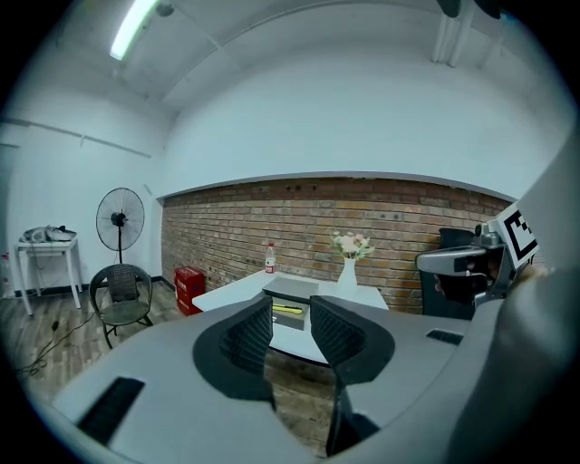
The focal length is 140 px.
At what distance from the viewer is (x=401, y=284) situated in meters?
0.675

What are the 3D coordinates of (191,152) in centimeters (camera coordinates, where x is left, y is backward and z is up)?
(115.8, -126.2, 92.1)

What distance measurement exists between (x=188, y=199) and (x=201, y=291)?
1110 millimetres

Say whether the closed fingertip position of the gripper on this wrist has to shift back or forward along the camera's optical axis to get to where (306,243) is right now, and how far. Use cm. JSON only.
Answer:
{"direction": "forward", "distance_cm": 79.5}

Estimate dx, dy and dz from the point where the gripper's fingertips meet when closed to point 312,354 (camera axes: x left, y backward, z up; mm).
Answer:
(-48, -177, -273)

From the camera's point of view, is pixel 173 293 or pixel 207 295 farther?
pixel 173 293

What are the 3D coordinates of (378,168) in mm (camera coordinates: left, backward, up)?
(-470, -625, 341)

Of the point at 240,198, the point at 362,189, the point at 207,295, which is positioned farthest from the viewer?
the point at 240,198

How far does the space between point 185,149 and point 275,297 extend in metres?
2.020

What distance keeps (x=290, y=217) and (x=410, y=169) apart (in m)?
0.788

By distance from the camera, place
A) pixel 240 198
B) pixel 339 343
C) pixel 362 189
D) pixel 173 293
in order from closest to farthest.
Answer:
pixel 339 343
pixel 362 189
pixel 240 198
pixel 173 293

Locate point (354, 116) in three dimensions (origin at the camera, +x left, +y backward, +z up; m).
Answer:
(-0.397, -0.656, 0.716)

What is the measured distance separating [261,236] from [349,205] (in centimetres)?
66.3

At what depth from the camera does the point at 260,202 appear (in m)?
1.047

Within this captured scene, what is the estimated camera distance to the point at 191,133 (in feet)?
4.324

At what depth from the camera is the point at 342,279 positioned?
64.5 centimetres

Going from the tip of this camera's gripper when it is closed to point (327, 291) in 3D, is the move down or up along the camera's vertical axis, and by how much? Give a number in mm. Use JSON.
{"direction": "down", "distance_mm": 271}

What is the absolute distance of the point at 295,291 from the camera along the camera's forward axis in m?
0.580

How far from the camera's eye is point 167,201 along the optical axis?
172.4cm

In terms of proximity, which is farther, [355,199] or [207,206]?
[207,206]

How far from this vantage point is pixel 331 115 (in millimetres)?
711

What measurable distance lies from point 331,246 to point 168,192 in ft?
6.903

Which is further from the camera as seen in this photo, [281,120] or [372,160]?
[281,120]

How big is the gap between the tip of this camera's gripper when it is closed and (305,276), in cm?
83.3

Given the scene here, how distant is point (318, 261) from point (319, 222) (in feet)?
0.837

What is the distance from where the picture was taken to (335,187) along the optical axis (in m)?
0.844

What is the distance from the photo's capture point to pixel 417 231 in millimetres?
652
